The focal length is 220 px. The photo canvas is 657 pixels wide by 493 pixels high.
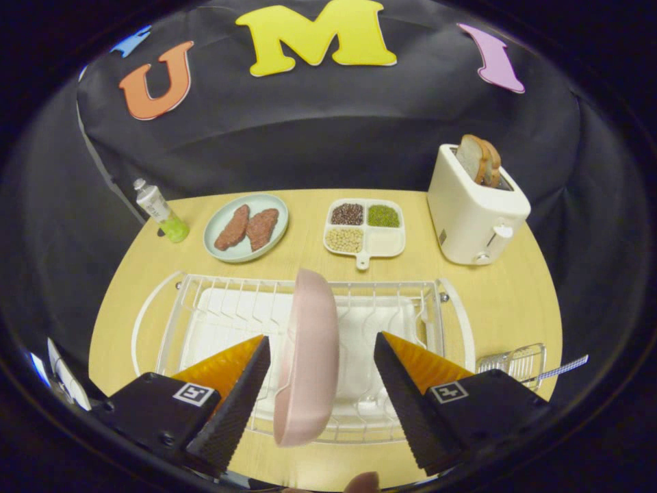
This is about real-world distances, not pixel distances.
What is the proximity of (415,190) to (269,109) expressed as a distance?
49.1cm

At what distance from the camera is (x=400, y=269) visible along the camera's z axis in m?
0.390

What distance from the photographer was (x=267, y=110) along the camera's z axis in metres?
0.438

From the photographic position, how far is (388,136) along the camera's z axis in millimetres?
488

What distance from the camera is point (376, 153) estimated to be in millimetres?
536

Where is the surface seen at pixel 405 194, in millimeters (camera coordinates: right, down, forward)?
(196, -153, 523)

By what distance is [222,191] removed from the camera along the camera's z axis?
671mm

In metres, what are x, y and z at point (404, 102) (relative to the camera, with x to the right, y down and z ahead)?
(0.186, -0.402, 0.397)

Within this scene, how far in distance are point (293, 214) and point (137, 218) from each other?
2.664 feet

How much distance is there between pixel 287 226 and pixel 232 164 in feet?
1.035

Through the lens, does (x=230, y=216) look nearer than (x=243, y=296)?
No

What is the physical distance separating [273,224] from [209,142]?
37.1 centimetres

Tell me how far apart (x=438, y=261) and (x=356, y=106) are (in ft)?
1.460

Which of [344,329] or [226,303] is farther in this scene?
[226,303]

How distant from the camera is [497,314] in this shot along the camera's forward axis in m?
0.294

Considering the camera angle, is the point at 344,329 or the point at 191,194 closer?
the point at 344,329

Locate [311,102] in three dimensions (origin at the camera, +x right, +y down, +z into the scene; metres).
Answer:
(-0.038, -0.401, 0.421)

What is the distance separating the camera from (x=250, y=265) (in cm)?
43.0

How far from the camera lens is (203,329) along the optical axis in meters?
0.326

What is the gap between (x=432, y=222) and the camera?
45.1 cm

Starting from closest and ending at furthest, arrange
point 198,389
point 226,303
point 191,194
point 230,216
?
point 198,389
point 226,303
point 230,216
point 191,194

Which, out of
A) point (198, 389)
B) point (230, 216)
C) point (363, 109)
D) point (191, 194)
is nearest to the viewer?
point (198, 389)

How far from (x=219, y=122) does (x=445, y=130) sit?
606 mm
